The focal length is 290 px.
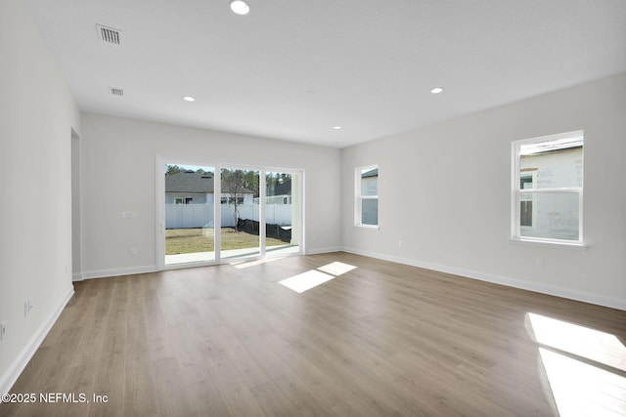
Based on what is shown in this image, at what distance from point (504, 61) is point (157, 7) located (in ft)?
10.8

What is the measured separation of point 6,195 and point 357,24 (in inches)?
113

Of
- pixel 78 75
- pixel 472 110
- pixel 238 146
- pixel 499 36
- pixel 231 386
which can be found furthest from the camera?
pixel 238 146

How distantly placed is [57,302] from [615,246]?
646cm

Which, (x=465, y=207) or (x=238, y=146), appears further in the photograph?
(x=238, y=146)

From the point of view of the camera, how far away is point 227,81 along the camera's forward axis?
3584 mm

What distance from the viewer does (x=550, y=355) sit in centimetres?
236

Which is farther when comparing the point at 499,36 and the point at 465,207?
the point at 465,207

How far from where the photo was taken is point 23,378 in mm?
2045

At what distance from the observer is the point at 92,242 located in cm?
482

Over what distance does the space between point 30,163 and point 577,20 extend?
4.64 metres

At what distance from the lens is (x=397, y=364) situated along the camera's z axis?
7.29ft

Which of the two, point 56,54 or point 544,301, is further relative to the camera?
point 544,301

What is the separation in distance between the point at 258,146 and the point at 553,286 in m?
5.68

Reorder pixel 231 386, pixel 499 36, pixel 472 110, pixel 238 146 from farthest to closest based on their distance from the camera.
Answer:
pixel 238 146, pixel 472 110, pixel 499 36, pixel 231 386

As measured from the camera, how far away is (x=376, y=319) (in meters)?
3.11

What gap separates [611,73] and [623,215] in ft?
5.43

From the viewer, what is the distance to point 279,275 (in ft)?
16.5

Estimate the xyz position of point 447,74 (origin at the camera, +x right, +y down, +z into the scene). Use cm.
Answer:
(156, -156, 339)

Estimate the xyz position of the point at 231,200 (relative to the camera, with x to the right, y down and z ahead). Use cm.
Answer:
(-173, -17, 616)

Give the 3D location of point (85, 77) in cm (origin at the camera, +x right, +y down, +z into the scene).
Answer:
(-274, -158, 351)

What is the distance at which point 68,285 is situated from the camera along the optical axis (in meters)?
3.87

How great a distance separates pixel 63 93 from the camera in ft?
11.5
